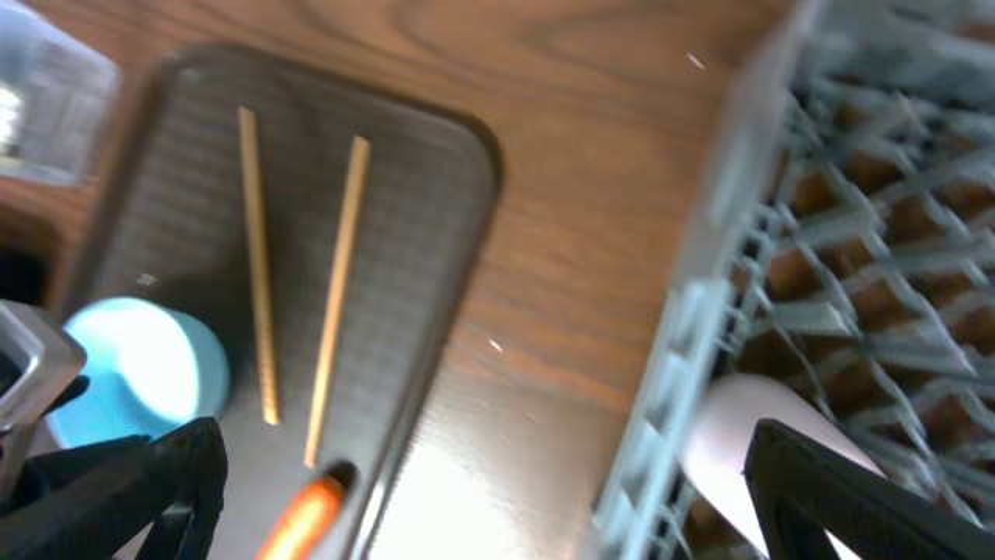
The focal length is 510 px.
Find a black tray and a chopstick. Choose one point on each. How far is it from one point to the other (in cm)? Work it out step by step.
Black tray: at (167, 238), depth ~ 39.9 cm
Chopstick: at (361, 147), depth ~ 37.7 cm
Gap across the image ~ 17.5 cm
Depth gap = 39.9 - 37.7 = 2.2 cm
Total distance = sqrt(gap across the image**2 + depth gap**2) = sqrt(17.5**2 + 2.2**2) = 17.6 cm
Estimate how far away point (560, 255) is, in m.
0.351
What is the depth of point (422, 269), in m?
0.363
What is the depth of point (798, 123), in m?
0.315
